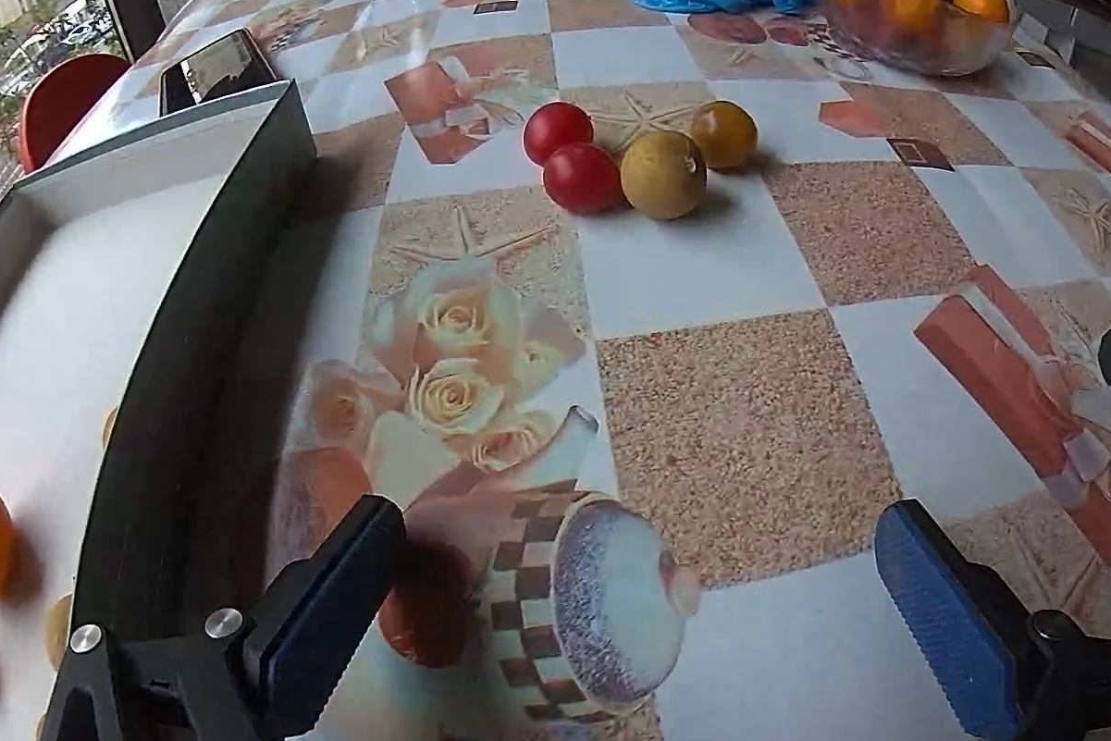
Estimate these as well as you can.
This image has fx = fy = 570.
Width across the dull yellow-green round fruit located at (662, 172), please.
24 millimeters

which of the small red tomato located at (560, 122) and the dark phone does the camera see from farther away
the dark phone

